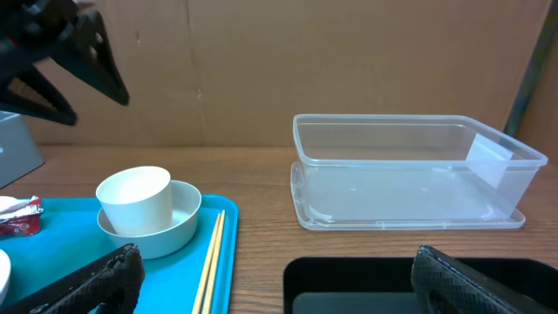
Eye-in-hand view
depth to point (146, 101)	60 centimeters
depth to point (283, 232)	38 centimeters
closer to camera (point (15, 159) vs point (106, 227))	point (106, 227)
spatial distance point (82, 44) to point (169, 122)	42 centimeters
point (169, 122) distance from viewpoint	62 centimeters
nearer of point (376, 295) and point (82, 44)	point (82, 44)
